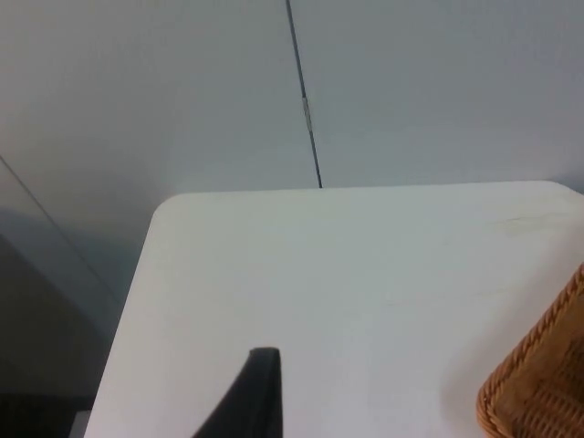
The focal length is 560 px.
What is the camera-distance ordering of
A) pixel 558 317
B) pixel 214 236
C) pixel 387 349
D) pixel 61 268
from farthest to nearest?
1. pixel 61 268
2. pixel 214 236
3. pixel 387 349
4. pixel 558 317

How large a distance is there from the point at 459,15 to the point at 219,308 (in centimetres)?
38.4

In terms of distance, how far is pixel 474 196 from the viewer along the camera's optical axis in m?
0.674

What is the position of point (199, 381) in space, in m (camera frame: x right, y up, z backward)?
(-0.098, -0.156, -0.572)

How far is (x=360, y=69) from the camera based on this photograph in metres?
0.566

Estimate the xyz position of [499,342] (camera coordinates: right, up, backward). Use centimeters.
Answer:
(20.0, -11.1, -55.4)

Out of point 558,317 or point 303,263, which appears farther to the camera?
point 303,263

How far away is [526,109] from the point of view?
0.590 metres

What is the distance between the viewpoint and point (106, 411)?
1.860ft

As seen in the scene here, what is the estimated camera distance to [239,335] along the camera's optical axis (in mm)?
600

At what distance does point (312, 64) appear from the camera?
1.855ft

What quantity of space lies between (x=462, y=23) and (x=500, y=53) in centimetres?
5.3

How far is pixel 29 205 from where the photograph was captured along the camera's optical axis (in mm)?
786

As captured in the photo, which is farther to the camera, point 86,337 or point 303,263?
point 86,337

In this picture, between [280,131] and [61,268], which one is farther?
[61,268]

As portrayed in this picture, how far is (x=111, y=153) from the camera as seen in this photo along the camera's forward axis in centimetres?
69.3

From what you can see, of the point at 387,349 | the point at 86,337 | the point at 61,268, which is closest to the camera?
the point at 387,349

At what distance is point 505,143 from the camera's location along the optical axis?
631 millimetres

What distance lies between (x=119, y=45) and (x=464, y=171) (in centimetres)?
40.9

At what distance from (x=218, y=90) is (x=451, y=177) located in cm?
29.6

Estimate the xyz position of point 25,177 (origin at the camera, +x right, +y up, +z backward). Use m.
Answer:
(-0.353, 0.068, -0.738)

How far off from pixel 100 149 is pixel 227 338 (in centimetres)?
28.5

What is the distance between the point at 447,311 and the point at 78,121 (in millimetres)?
464
